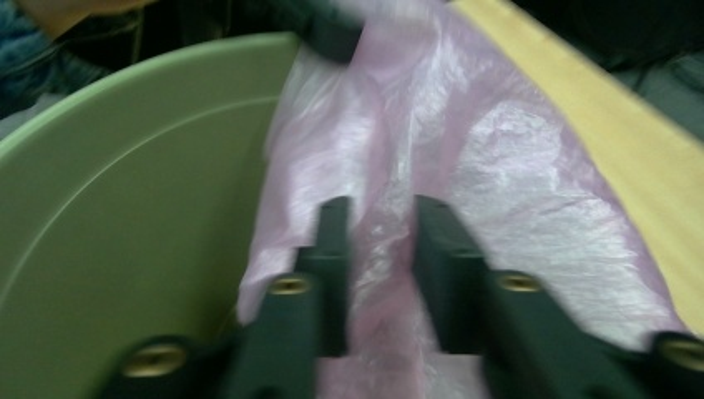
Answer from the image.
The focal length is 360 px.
more remote of the spot at pixel (200, 276) and the spot at pixel (676, 47) = the spot at pixel (676, 47)
the spot at pixel (470, 78) depth from viewpoint = 6.4 inches
the spot at pixel (63, 226) z distance from camera = 6.1 inches
